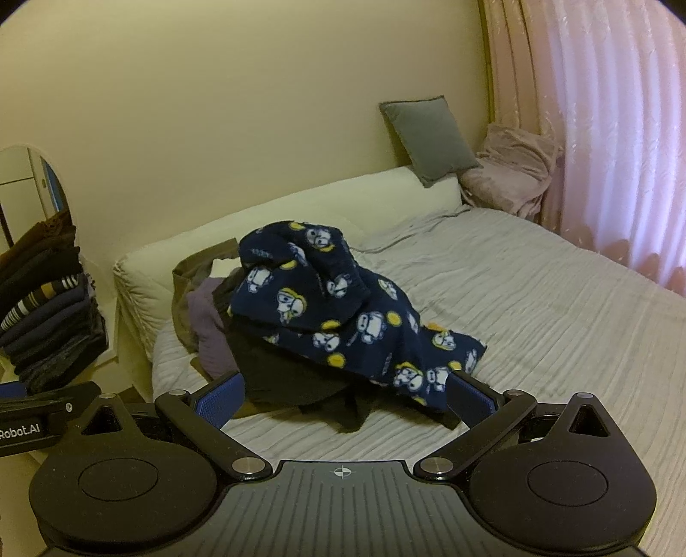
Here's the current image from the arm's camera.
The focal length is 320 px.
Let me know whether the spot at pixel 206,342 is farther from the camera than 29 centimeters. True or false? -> True
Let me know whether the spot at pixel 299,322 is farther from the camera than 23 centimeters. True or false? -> True
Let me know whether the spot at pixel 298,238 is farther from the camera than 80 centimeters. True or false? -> False
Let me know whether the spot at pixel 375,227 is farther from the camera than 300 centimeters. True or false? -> False
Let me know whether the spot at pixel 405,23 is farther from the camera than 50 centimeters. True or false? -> True
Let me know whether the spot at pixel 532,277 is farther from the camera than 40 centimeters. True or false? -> True
